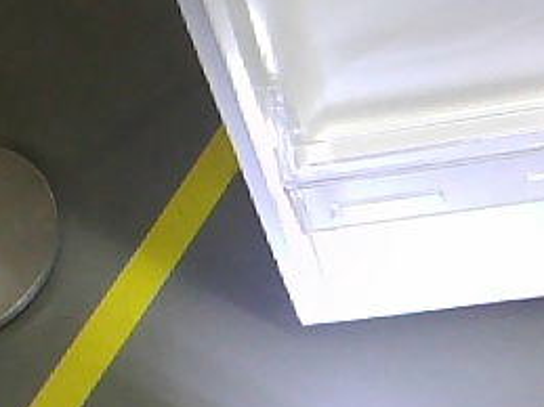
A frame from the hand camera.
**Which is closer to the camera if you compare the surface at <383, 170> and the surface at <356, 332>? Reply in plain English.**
Of the surface at <356, 332> and the surface at <383, 170>, the one nearer the lens is the surface at <383, 170>.

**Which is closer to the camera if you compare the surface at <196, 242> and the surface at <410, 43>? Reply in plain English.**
Of the surface at <410, 43> and the surface at <196, 242>, the one nearer the lens is the surface at <410, 43>.

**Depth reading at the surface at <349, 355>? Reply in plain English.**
In this image, the depth of the surface at <349, 355> is roughly 43.0 in.

